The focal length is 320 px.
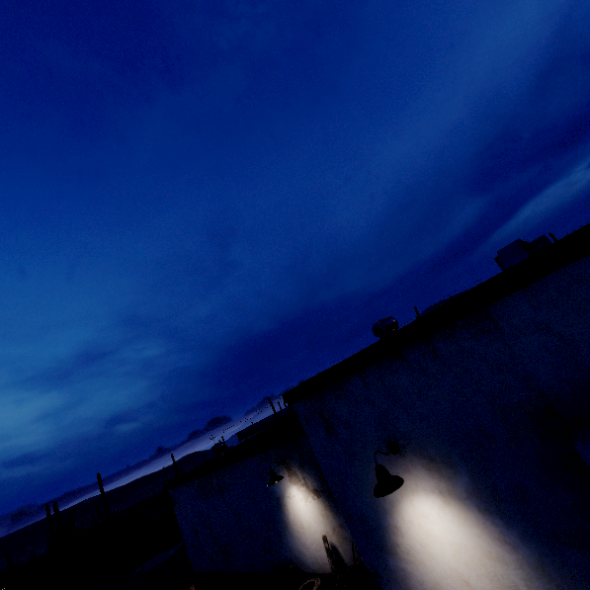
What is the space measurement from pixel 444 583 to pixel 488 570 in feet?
2.46

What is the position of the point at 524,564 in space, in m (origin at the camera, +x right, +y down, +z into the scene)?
(2.71, 3.19, 3.67)

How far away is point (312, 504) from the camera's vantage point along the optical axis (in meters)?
8.06

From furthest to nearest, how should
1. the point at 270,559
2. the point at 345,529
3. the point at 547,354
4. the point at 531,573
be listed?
1. the point at 270,559
2. the point at 345,529
3. the point at 531,573
4. the point at 547,354

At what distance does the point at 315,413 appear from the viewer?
5638 mm

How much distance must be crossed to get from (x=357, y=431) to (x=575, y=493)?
2665mm

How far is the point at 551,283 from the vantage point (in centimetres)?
329

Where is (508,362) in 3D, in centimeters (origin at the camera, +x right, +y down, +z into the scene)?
(249, 79, 361)

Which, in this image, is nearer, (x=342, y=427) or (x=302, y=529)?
(x=342, y=427)

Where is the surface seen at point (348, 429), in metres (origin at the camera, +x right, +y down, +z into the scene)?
(0.89, 2.22, 5.19)

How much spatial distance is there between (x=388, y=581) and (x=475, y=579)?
1464mm

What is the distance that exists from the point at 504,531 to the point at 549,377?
203 centimetres

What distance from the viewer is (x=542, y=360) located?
11.1ft

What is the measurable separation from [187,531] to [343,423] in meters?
11.6

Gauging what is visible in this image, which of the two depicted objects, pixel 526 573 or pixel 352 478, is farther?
pixel 352 478

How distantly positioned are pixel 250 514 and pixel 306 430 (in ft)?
20.1

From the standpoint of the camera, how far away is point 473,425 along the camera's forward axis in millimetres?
3911

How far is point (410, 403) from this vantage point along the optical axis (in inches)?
175

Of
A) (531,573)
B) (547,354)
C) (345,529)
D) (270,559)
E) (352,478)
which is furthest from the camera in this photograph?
(270,559)

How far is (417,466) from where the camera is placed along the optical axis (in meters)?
4.45

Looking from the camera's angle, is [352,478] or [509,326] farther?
[352,478]

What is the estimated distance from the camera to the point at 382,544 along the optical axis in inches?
194

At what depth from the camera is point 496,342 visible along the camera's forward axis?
3674 mm
